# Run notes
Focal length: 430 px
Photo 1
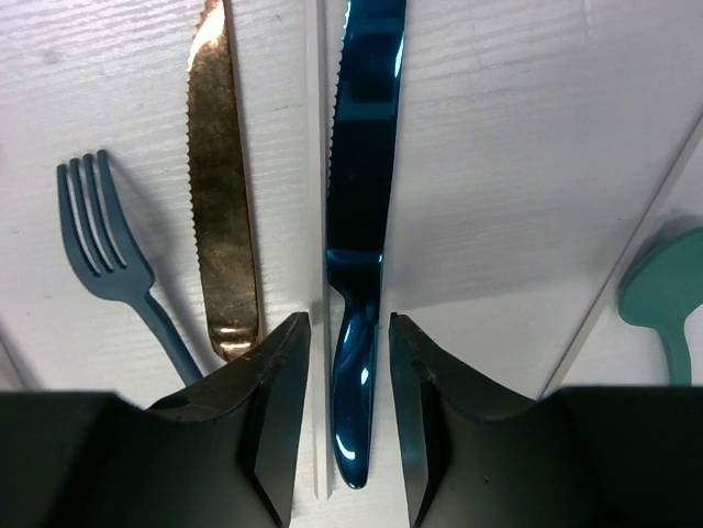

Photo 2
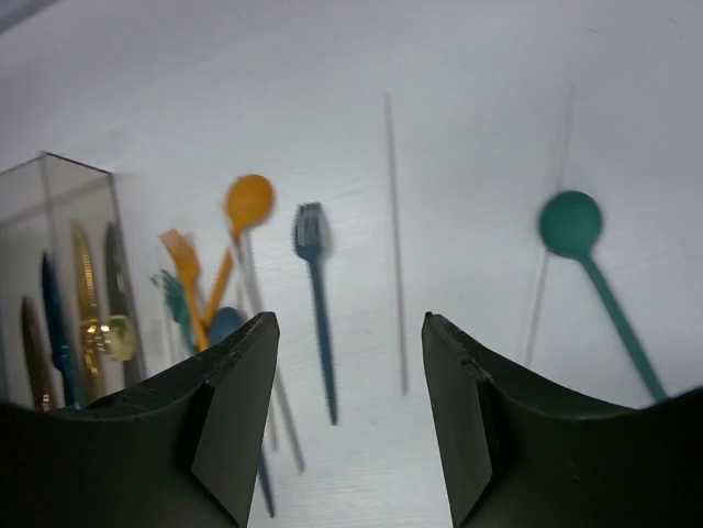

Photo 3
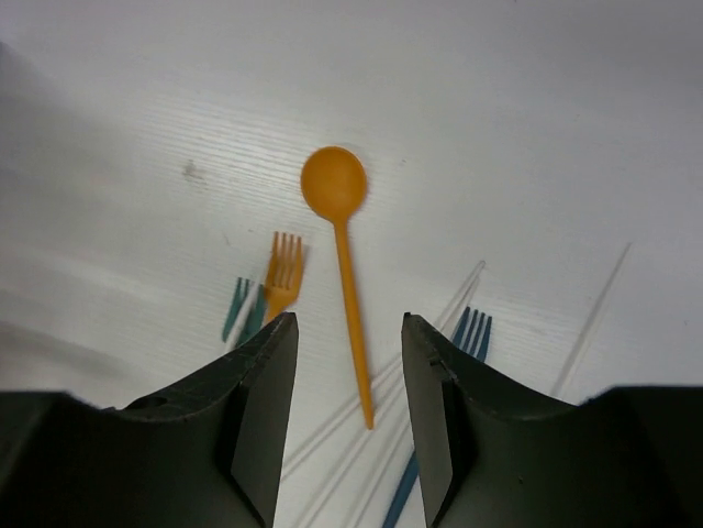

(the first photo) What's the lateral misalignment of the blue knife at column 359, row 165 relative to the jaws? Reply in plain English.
Roughly 0.3 centimeters right for the blue knife at column 359, row 165.
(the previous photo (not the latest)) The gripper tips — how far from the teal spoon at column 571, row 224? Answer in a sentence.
The fingertips are 20.5 centimeters from the teal spoon at column 571, row 224.
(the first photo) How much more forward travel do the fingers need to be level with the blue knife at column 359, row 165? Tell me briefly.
2.9 centimeters.
